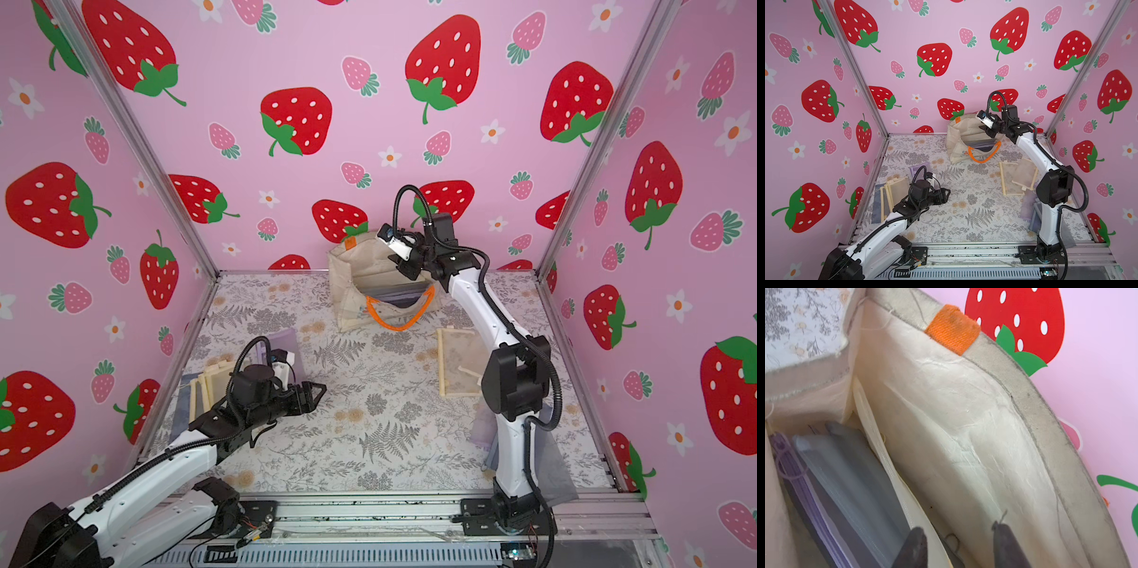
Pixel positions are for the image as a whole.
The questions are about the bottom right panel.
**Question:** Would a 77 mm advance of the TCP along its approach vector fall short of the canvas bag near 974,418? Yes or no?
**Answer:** yes

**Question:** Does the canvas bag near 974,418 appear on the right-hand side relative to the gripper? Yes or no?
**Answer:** yes

